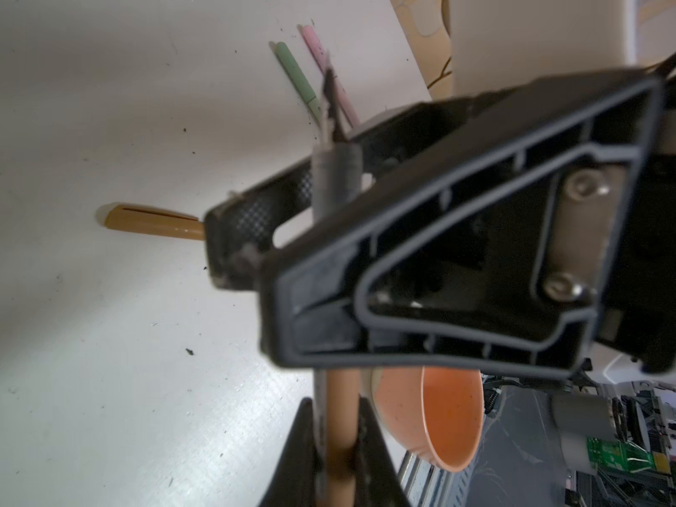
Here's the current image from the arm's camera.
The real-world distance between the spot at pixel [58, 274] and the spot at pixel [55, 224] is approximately 2.7cm.
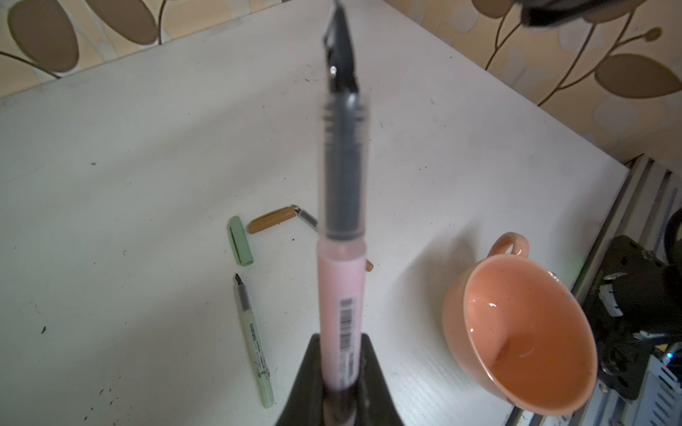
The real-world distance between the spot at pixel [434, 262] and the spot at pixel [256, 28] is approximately 52.3cm.
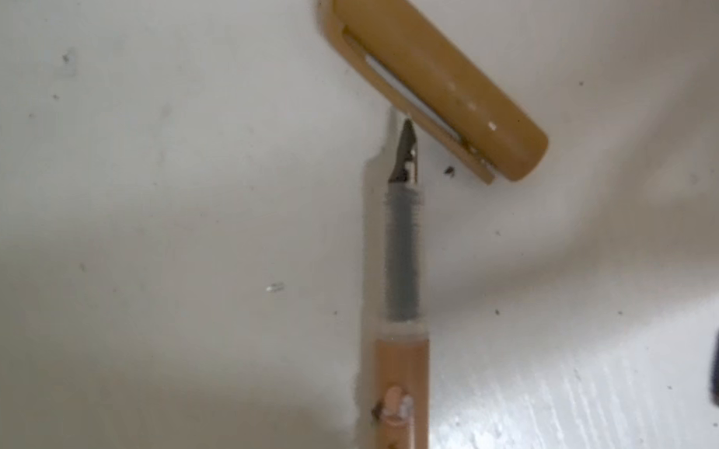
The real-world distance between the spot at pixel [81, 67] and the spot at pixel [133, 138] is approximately 1.4cm.
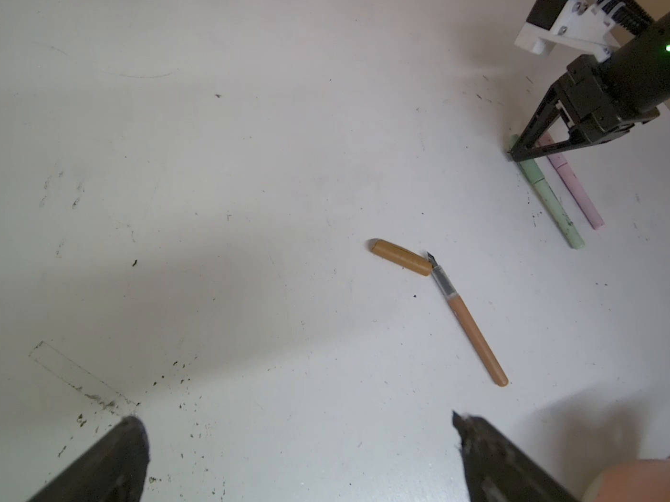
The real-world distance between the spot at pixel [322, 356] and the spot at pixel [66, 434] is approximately 18.6cm.
